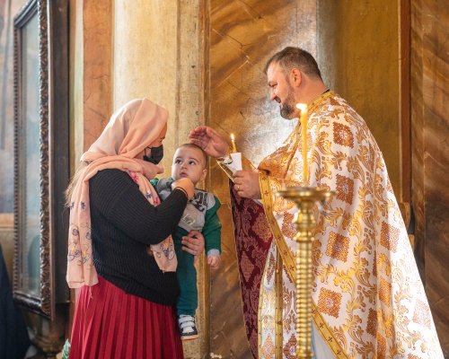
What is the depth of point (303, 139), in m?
1.946
